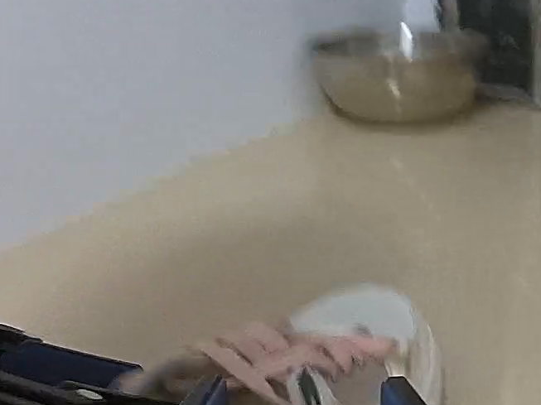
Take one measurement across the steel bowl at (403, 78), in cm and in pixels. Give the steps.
Physical span: about 19.9 cm
Edge pixels: (316, 74), (478, 74)
Span in the image = 478 - 316 = 162 px
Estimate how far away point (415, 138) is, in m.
0.685
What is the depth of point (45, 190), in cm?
55.6
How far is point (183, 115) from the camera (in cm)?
66.3
